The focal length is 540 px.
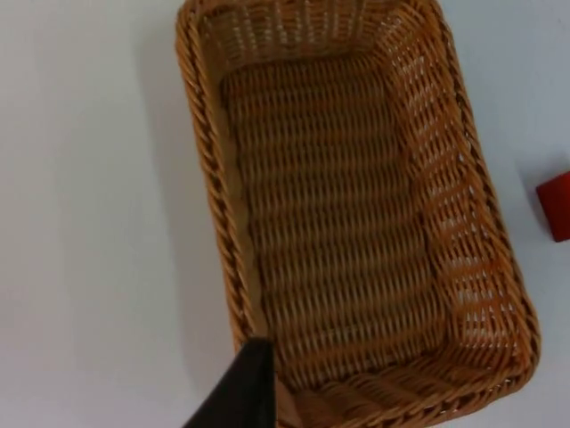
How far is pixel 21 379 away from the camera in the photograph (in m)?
0.325

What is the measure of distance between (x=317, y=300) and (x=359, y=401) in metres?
0.071

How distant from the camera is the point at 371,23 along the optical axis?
1.298 feet

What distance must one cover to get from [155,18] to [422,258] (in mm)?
267

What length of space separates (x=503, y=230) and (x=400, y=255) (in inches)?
2.77

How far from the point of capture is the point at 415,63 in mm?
404

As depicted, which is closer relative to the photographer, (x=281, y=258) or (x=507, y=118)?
(x=281, y=258)

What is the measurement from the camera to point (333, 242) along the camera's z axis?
1.241 ft

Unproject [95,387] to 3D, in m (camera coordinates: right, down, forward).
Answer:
(-0.116, 0.099, 0.333)

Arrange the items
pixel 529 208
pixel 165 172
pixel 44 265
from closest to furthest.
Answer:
1. pixel 44 265
2. pixel 165 172
3. pixel 529 208

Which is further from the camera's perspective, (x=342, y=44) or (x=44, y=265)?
(x=342, y=44)

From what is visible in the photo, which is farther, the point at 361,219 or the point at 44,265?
the point at 361,219

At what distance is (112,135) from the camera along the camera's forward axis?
381 mm

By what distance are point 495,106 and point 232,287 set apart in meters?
0.285

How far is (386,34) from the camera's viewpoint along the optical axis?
0.408 meters

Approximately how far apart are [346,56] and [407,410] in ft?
0.846

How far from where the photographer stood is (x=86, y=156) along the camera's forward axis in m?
0.373

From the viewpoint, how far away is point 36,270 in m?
0.345

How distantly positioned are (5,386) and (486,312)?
0.299 meters

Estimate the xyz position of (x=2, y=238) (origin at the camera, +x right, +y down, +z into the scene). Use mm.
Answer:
(-180, 9, 346)

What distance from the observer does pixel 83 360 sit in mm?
336

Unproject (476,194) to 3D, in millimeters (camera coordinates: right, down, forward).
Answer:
(122, -19, 358)

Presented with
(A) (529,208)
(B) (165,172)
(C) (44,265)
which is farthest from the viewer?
(A) (529,208)
